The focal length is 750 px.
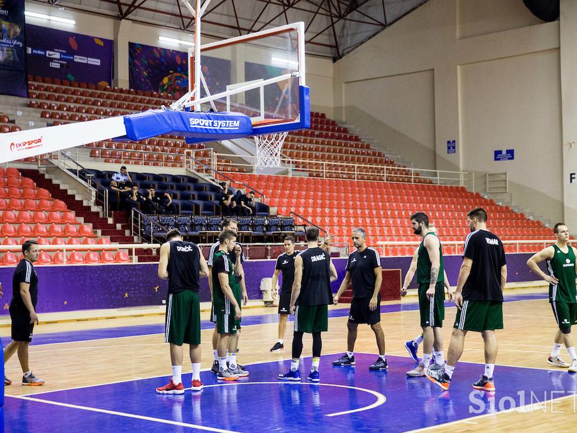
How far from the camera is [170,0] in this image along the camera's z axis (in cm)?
3320

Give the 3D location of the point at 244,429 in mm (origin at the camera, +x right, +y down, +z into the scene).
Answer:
(-415, 1986, 6985)

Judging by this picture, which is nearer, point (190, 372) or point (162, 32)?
point (190, 372)

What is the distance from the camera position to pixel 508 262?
87.9 feet

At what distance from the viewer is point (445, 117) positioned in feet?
120

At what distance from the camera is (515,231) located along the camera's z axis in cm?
3178

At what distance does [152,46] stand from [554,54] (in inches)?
699

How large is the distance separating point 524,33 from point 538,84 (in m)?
2.39

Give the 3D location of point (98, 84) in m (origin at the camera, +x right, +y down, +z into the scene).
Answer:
(-7.88, -5.48, 31.09)

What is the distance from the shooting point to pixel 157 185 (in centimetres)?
2424

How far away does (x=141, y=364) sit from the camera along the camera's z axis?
1123 centimetres

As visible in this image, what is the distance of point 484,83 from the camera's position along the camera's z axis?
35360 millimetres

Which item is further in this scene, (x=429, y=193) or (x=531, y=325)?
(x=429, y=193)

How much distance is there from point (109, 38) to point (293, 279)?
74.3 ft

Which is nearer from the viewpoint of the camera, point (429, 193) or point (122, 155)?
point (122, 155)

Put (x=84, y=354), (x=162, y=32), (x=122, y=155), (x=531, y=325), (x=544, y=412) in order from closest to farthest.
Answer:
(x=544, y=412)
(x=84, y=354)
(x=531, y=325)
(x=122, y=155)
(x=162, y=32)

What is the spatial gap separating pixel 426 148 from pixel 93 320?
2334 centimetres

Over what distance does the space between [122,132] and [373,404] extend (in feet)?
13.4

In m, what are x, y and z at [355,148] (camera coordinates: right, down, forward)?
(3.33, -3.36, 37.31)

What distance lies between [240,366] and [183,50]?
2617 cm

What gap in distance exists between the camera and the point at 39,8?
29.9 m

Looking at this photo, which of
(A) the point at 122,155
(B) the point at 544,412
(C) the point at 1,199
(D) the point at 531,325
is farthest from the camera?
(A) the point at 122,155

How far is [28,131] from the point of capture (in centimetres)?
751
